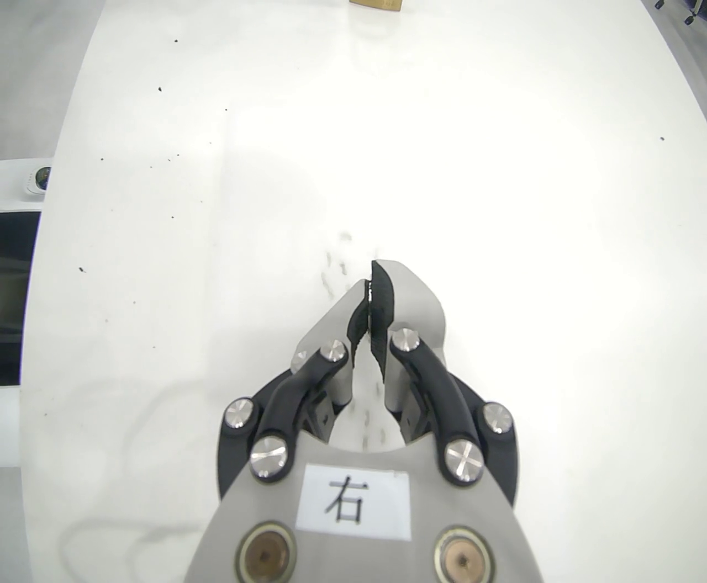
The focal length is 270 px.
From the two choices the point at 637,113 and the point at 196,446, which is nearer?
the point at 196,446

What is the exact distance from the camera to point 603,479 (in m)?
0.14

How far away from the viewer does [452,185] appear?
0.18 metres

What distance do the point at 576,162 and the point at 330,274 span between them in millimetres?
202

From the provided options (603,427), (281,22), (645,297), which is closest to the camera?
(603,427)

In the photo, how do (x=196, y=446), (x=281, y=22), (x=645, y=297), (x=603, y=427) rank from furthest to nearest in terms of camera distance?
(x=281, y=22) → (x=645, y=297) → (x=603, y=427) → (x=196, y=446)

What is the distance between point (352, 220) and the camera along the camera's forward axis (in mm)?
164

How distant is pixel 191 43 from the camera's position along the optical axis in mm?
186

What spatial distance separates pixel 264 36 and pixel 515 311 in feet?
0.88

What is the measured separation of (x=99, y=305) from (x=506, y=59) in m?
0.34

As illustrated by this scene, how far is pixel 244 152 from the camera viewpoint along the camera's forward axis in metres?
0.17

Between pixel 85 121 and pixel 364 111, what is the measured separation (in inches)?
7.74

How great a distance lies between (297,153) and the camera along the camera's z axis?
6.75 inches

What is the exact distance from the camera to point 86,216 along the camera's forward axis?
0.493ft

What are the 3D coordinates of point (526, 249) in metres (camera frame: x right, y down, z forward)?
(0.107, -0.018, 0.172)

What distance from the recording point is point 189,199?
158 mm

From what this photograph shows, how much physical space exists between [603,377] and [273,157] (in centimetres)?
25.0

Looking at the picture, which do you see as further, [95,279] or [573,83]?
[573,83]

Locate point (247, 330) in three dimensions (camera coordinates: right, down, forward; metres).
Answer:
(-0.062, 0.029, 0.144)

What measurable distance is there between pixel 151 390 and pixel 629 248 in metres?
0.32

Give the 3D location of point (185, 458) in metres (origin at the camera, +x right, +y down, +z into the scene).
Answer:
(-0.090, 0.093, 0.127)

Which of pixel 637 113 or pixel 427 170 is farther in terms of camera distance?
pixel 637 113

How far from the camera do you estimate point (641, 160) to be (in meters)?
0.20
